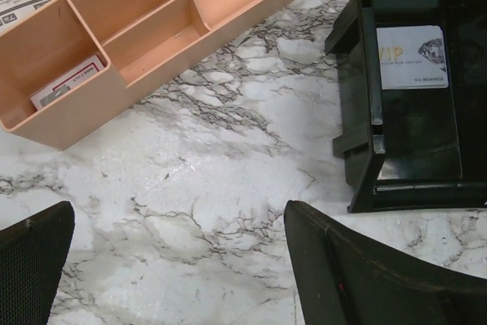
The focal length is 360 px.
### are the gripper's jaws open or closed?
they're open, with a wide gap between them.

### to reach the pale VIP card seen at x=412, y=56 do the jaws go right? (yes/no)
Yes

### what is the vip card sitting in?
it's in the black plastic tray on the right.

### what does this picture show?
a view past two dark gripper jaws of a white marbled surface, with a peach-coloured divided organizer at the top left and a black tray with a card in it at the top right.

